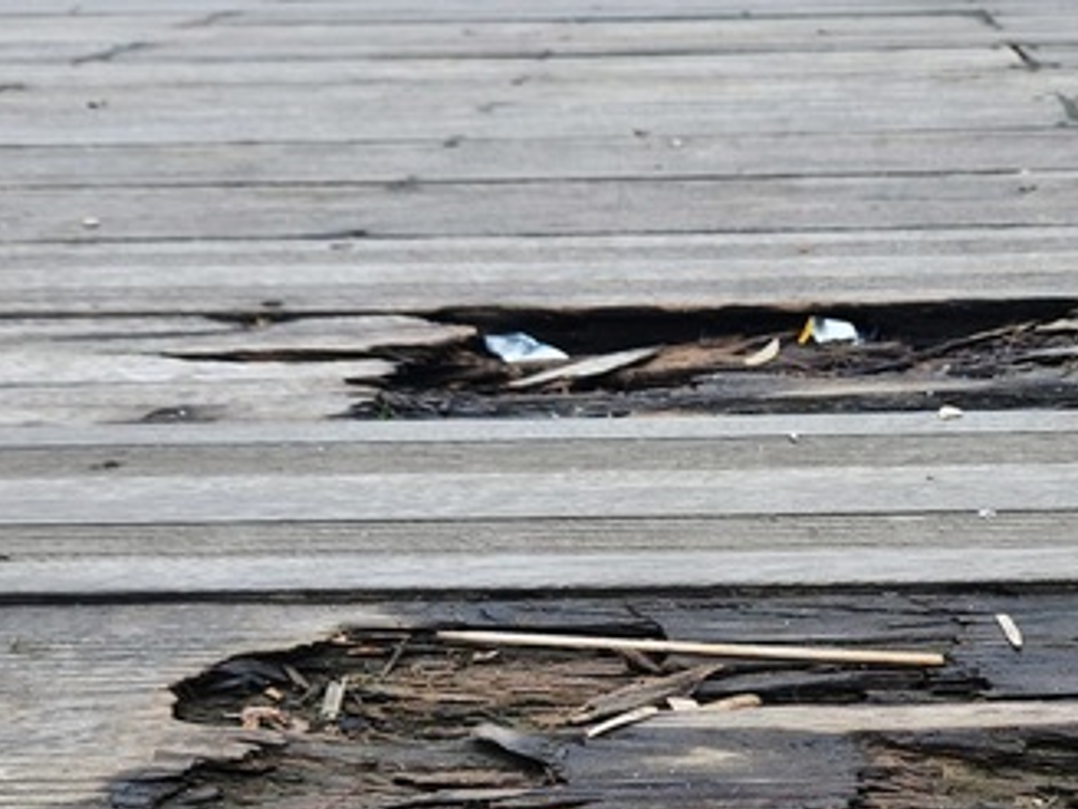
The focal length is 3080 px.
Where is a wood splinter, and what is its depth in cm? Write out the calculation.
Location: (691, 646)
Edges: (435, 633), (941, 659)
Size in the image = sqrt((941 - 435)^2 + (659 - 633)^2) = 507 px
Real size: about 17.9 cm
Depth = focal length * real size / size in the image = 3080 * 17.9 / 507 = 108.7 cm
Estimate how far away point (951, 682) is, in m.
1.063
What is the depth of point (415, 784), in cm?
101.3
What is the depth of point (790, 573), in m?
1.148
